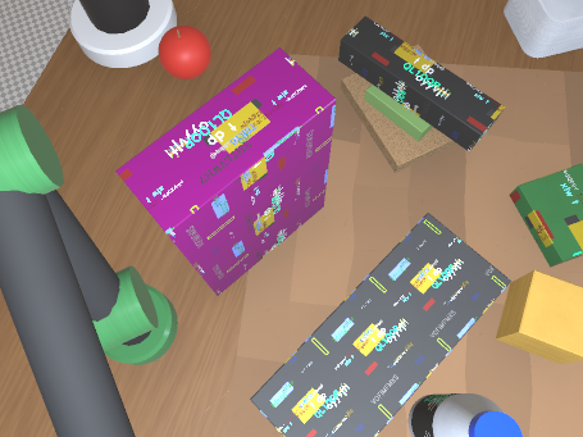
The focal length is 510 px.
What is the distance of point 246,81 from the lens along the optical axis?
0.37 meters

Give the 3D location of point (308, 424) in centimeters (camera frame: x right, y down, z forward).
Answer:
(0.9, 12.1, 30.6)

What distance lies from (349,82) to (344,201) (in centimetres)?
14.2

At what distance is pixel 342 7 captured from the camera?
2.163ft

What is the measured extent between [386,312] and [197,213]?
0.14 m

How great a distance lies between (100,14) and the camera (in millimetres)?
579

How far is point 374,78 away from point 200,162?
28.4 centimetres

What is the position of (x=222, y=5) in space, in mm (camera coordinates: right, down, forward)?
(-91, -282, 665)

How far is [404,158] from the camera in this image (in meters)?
0.56

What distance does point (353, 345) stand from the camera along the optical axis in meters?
0.32

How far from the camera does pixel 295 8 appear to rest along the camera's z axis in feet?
2.17

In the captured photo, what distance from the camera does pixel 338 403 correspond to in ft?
1.02

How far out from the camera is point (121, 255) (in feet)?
1.82

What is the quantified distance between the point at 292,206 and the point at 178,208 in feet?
0.55

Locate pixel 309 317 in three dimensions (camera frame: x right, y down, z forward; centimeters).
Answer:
(1.8, 10.1, 53.1)

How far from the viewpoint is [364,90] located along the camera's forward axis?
1.948 feet
